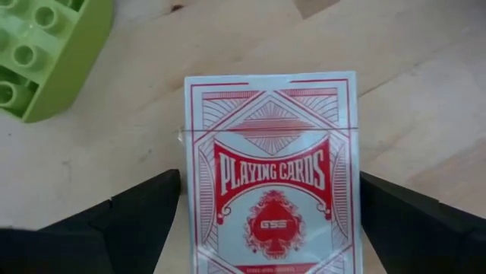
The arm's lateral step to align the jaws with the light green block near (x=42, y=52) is 86 millimeters left.
